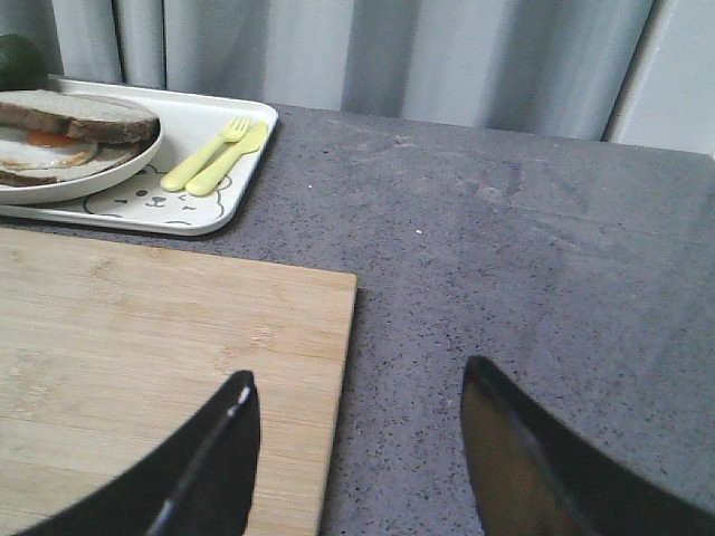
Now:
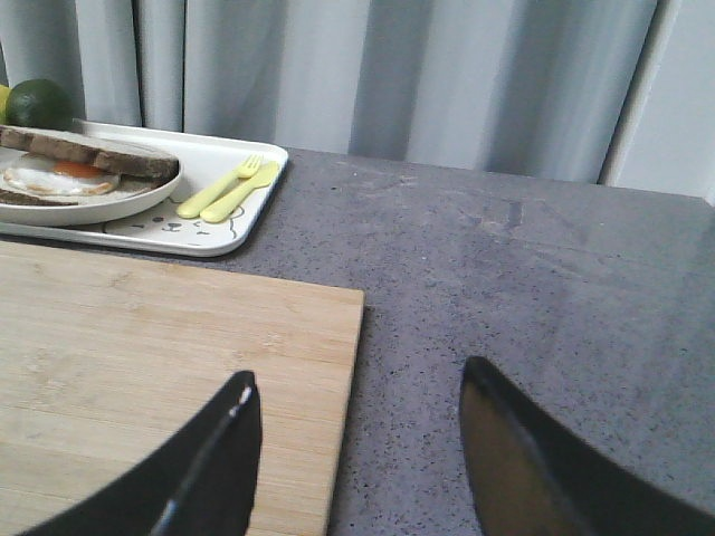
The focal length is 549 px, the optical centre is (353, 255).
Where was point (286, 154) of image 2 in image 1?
[275, 114]
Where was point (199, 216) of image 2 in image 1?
[184, 188]
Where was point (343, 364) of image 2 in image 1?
[335, 359]
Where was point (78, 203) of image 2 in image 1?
[56, 179]
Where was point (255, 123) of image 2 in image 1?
[241, 77]
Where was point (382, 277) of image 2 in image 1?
[376, 255]
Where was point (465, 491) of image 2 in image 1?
[457, 493]
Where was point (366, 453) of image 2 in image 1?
[358, 454]
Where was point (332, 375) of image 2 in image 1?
[323, 372]
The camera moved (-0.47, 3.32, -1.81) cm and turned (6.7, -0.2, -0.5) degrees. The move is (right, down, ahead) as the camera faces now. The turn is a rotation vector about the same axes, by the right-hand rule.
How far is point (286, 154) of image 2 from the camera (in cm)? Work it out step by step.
In image 1: (275, 114)
Lens distortion: small
Corrected for the turn = (275, 114) rotated by (-6.7, 0.2, 0.5) degrees = (280, 180)
Parallax in y = 180 − 154 = 26 px
Pixels from centre = 180 − 255 = -75 px
Depth = (focal length × move down − pixels from centre × move ahead) / parallax = (549 × 3.32 − (-75) × (-1.81)) / 26 = (1822.68 − 135.75) / 26 = 1686.93 / 26 = 64.9 cm
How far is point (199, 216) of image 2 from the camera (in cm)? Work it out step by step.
In image 1: (184, 188)
Lens distortion: small
Corrected for the turn = (184, 188) rotated by (-6.7, 0.2, 0.5) degrees = (188, 251)
Parallax in y = 251 − 216 = 35 px
Pixels from centre = 251 − 255 = -4 px
Depth = (focal length × move down − pixels from centre × move ahead) / parallax = (549 × 3.32 − (-4) × (-1.81)) / 35 = (1822.68 − 7.24) / 35 = 1815.44 / 35 = 51.9 cm
